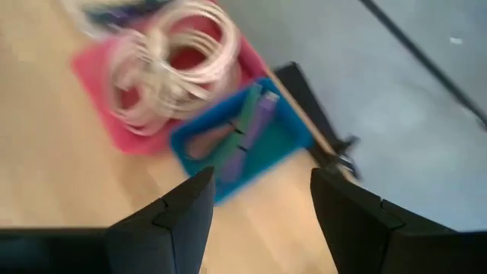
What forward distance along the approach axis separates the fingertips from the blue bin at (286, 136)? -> 305 mm
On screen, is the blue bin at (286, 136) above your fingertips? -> yes
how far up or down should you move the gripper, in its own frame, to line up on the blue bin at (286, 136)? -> down 94 mm
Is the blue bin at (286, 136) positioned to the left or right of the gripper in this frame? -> right
